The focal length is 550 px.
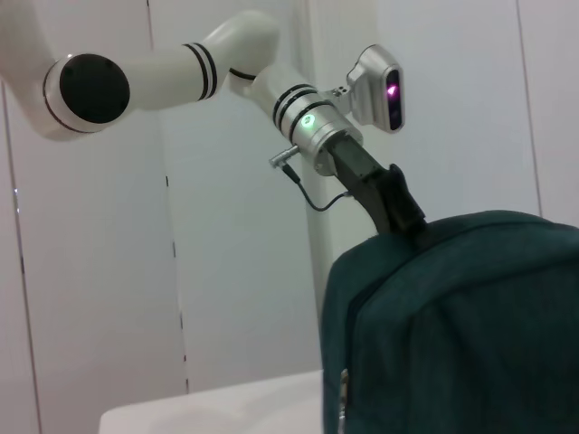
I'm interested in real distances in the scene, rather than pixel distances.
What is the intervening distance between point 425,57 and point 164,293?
932mm

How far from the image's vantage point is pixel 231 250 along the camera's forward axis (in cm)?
148.2

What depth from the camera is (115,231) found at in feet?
4.786

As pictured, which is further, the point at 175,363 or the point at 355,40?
the point at 175,363

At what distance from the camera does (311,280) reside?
148.8 cm

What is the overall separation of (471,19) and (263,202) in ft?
2.600

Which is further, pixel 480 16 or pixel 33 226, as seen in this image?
pixel 33 226

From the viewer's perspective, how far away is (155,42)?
58.15 inches

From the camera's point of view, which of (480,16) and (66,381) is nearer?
(480,16)

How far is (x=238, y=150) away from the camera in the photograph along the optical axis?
1476 millimetres

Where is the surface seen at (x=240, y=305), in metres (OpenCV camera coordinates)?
(-0.151, 0.234, 1.490)

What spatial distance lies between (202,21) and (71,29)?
0.337 metres

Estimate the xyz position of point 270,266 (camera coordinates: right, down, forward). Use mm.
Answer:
(-70, 128, 1485)

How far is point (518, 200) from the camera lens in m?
0.754

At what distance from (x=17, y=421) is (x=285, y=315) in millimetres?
747

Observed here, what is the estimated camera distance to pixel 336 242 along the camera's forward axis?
1396mm

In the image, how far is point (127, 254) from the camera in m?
1.466
